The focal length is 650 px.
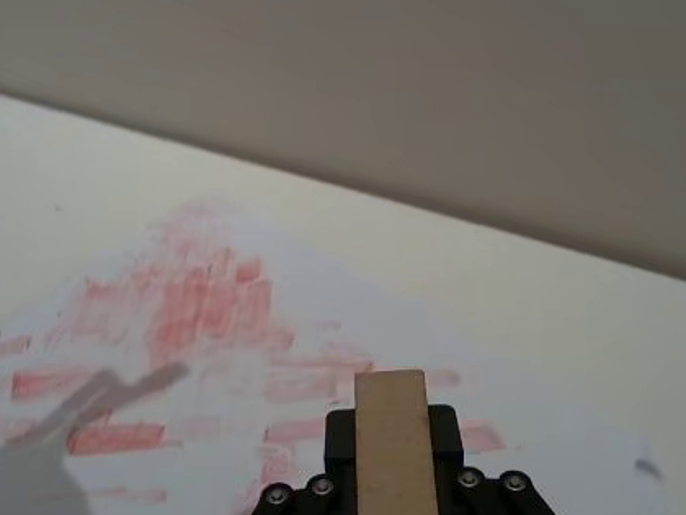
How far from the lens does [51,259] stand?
36.4cm

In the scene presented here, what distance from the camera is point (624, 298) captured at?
0.969ft

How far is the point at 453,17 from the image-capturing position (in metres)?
0.295

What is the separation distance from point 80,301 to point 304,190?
0.447ft

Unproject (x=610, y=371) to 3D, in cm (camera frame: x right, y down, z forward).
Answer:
(11.3, 4.9, 26.7)

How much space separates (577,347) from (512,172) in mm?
99

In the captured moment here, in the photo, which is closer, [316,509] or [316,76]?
[316,509]

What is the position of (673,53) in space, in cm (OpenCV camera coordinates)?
(13.1, -8.1, 24.8)

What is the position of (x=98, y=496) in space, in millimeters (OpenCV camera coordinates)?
(-98, 96, 261)

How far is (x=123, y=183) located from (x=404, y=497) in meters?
0.318

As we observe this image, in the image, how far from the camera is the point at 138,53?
44.1cm

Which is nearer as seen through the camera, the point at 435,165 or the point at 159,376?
the point at 159,376

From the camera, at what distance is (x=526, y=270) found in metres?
0.320

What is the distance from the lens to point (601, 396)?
25.9 centimetres

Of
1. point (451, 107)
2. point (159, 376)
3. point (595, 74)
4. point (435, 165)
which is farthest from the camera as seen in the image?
point (435, 165)

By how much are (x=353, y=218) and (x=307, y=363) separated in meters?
0.100

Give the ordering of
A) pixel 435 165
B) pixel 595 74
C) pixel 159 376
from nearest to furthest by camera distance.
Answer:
pixel 595 74, pixel 159 376, pixel 435 165

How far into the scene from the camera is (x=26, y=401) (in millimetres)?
299

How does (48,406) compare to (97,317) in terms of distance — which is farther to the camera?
(97,317)

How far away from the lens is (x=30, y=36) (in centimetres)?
49.2

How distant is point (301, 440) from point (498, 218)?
168 mm

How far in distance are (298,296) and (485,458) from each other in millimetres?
122

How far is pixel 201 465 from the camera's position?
0.264 m
